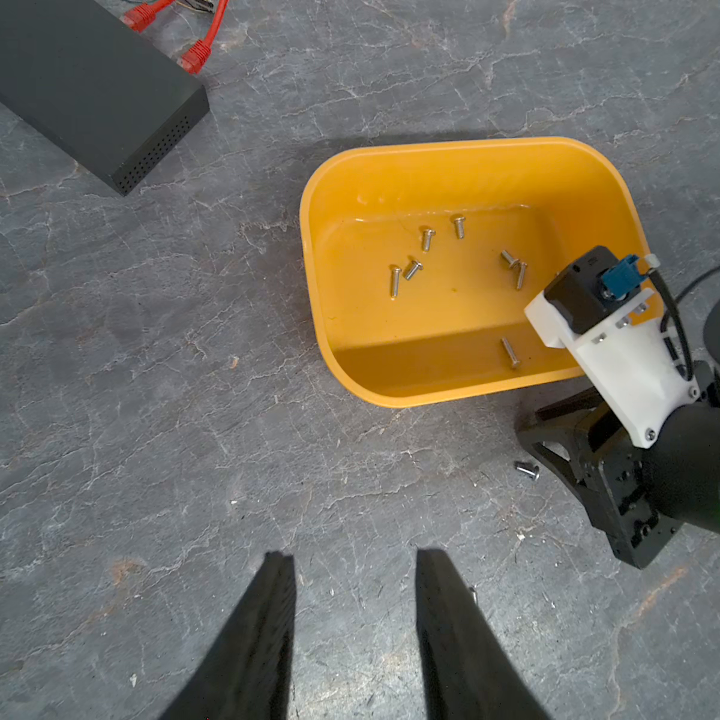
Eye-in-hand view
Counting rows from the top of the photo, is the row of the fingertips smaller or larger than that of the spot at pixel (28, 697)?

smaller

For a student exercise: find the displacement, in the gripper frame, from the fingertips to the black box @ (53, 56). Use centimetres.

21.4 cm to the left / 13.5 cm up / 28.9 cm forward

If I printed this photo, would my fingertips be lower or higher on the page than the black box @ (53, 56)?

lower

